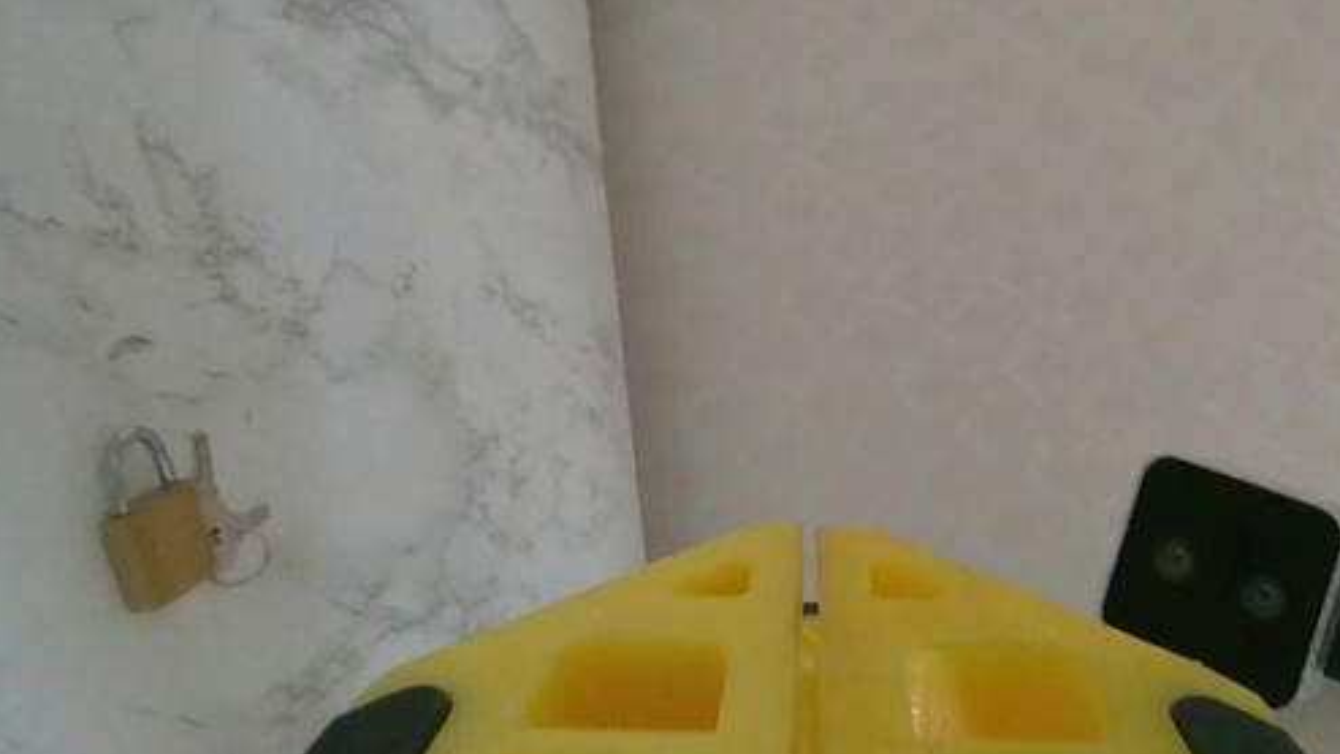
- Longest side of the padlock @ 155,532 — how long? Use cm.
- 4.3 centimeters
- How far from the camera would you say the padlock @ 155,532 is? Use cm.
- 25.4 centimeters
